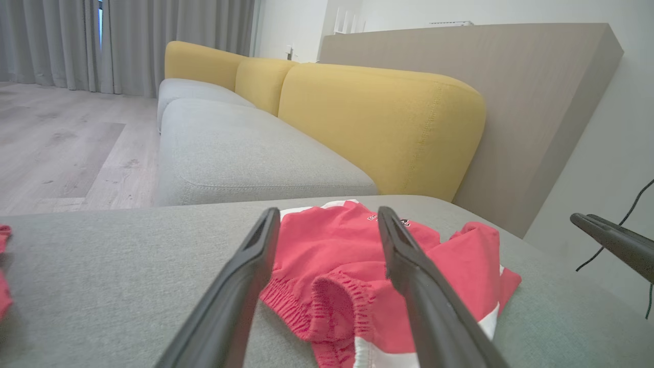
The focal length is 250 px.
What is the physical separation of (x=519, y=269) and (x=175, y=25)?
3608 mm

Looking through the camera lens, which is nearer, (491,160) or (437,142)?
(437,142)

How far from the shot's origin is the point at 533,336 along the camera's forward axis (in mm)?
253

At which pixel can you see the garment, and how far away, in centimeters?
(332, 250), 22.9 centimeters

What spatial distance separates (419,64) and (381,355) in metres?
1.17

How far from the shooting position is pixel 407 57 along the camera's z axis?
3.642 feet

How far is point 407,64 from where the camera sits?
1.11 metres

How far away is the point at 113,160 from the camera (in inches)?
47.31

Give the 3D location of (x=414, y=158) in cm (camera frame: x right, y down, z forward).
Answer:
(25.7, -10.9, 73.4)

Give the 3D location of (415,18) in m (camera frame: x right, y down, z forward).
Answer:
(0.488, -0.981, 1.352)

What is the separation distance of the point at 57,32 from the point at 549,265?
3859 mm

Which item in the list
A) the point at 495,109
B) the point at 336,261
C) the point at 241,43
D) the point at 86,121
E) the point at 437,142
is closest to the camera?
the point at 336,261

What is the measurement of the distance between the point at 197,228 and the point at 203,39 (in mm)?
3393

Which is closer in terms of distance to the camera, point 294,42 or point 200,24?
point 294,42

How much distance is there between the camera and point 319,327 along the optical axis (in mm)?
173

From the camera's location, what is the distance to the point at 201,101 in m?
1.20

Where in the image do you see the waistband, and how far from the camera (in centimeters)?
(327,296), 18.6 centimeters

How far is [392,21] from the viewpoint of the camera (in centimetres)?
149.0

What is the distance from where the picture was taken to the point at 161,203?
20.98 inches
